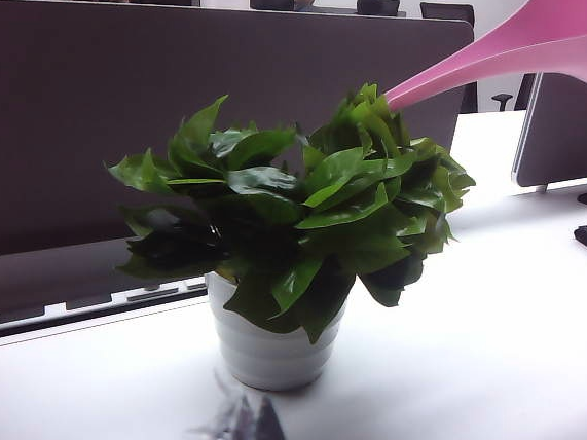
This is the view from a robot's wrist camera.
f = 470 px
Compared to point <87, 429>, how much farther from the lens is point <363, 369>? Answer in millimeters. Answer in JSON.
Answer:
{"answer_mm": 83}
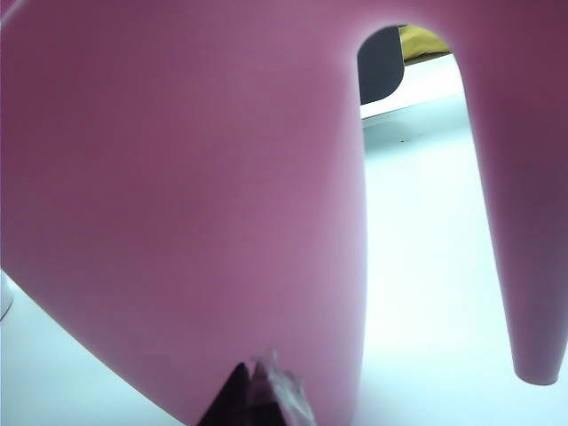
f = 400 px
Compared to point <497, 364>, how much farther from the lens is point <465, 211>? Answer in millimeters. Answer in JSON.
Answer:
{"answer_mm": 107}
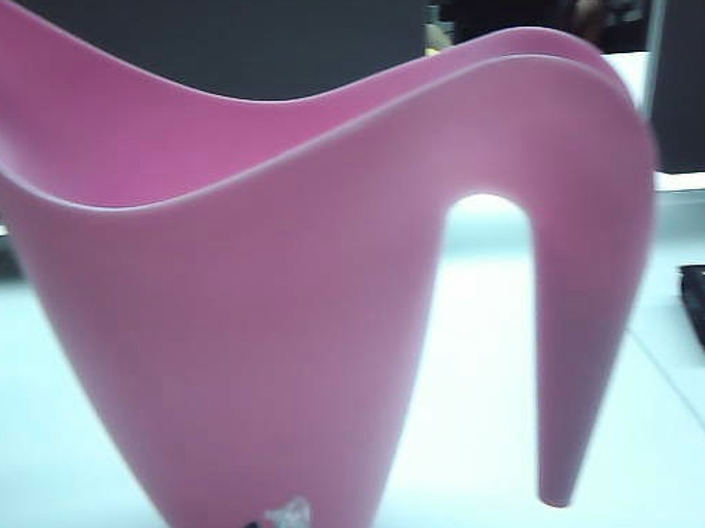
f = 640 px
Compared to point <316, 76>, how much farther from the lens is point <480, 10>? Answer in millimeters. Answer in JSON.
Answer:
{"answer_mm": 2580}
